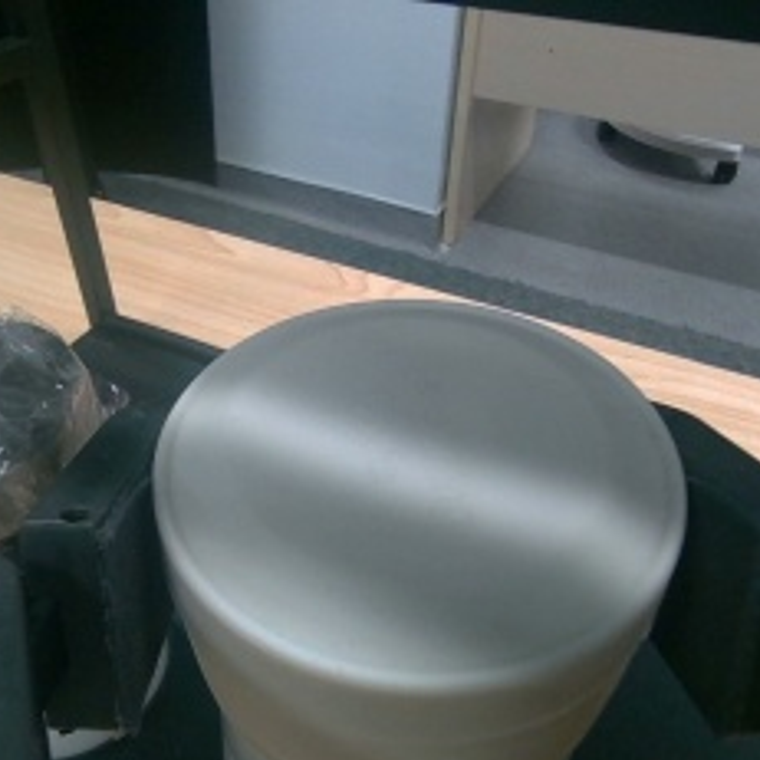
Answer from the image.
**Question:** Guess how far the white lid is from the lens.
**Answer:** 7.6 centimetres.

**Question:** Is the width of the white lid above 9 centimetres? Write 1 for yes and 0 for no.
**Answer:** 0

